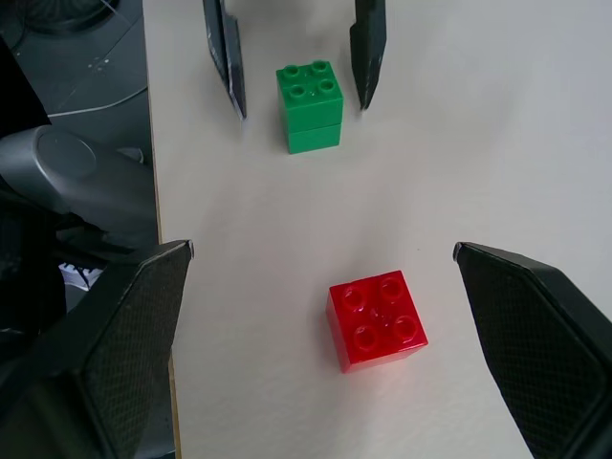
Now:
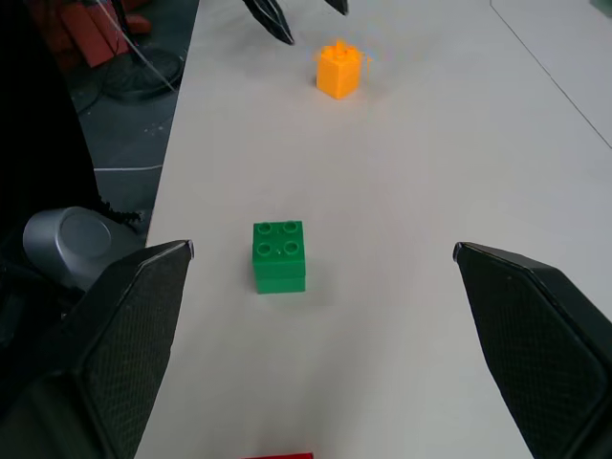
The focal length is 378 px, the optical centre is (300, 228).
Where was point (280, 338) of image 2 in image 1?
[322, 189]
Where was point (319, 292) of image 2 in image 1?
[352, 141]
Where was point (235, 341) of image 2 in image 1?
[276, 200]
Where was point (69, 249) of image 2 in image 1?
[53, 170]
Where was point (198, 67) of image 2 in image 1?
out of view
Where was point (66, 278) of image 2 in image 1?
[57, 204]
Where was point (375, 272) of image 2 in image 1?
[405, 115]
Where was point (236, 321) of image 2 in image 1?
[272, 182]
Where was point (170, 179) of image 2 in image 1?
[157, 58]
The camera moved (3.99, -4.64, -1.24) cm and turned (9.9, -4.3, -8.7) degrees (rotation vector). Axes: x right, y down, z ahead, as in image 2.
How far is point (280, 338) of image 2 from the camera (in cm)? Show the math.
In image 1: (322, 189)
Lens distortion: small
Corrected for the turn = (322, 189) rotated by (-9.9, 4.3, 8.7) degrees = (351, 260)
Shift in y = 260 - 338 = -78 px
Pixels from centre = 260 - 228 = 32 px
Depth = (focal length * move down - pixels from centre * move ahead) / shift = (378 * (-4.64) - 32 * (-1.24)) / (-78) = (-1753.92 - (-39.68)) / (-78) = -1714.24 / (-78) = 22.0 cm
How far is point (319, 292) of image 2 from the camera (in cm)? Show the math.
In image 1: (352, 141)
Lens distortion: small
Corrected for the turn = (352, 141) rotated by (-9.9, 4.3, 8.7) degrees = (387, 218)
Shift in y = 218 - 292 = -74 px
Pixels from centre = 218 - 228 = -10 px
Depth = (focal length * move down - pixels from centre * move ahead) / shift = (378 * (-4.64) - (-10) * (-1.24)) / (-74) = (-1753.92 - 12.4) / (-74) = -1766.32 / (-74) = 23.9 cm
